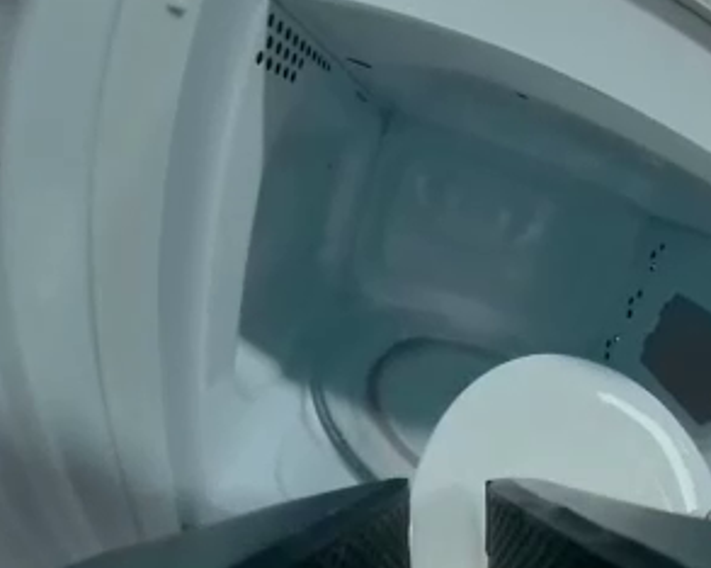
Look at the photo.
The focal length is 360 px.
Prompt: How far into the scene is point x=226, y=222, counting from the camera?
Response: It's about 0.107 meters away.

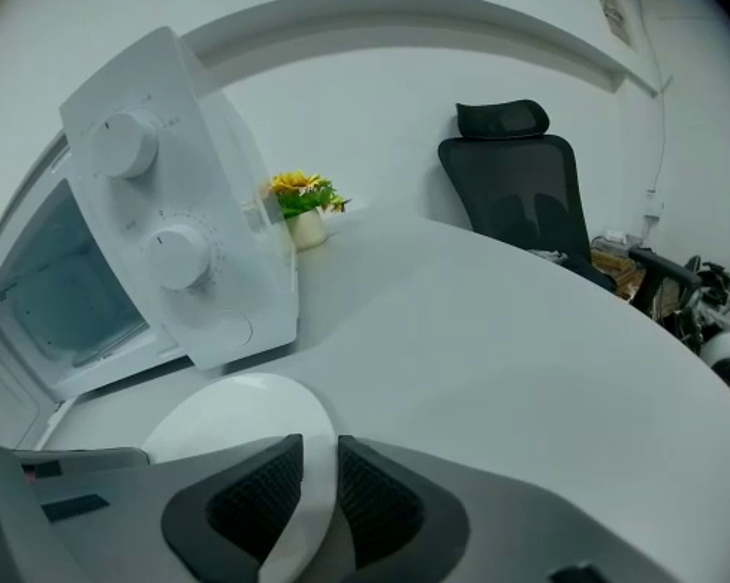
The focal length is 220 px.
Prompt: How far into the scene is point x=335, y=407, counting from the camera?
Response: It's about 0.124 meters away.

